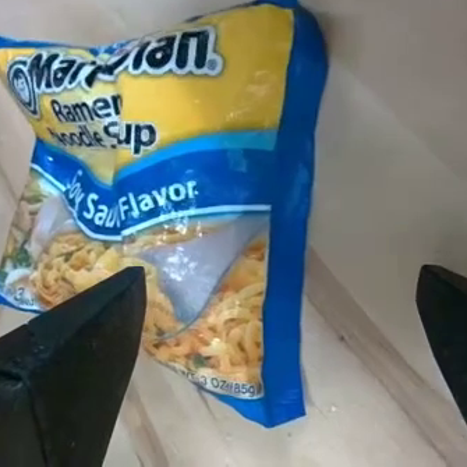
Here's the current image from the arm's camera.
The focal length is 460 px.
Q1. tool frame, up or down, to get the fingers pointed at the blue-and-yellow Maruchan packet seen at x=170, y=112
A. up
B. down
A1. A

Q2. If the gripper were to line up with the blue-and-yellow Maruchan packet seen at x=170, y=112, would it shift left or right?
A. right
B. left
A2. B

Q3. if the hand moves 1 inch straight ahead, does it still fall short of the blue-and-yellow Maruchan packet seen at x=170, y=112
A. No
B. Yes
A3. B

